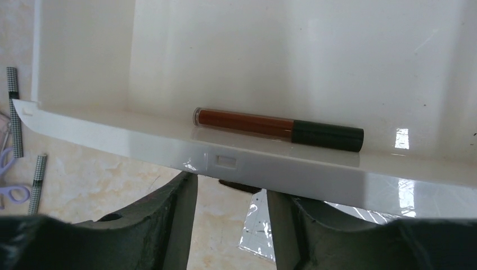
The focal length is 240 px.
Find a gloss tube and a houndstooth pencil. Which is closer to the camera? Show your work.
Gloss tube: pixel (310, 133), depth ≈ 13.2 cm
Houndstooth pencil: pixel (14, 124), depth ≈ 34.6 cm
Comparison: 13.2 < 34.6
Closer: gloss tube
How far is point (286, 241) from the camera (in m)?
0.090
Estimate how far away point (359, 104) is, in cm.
14.3
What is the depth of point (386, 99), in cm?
13.9
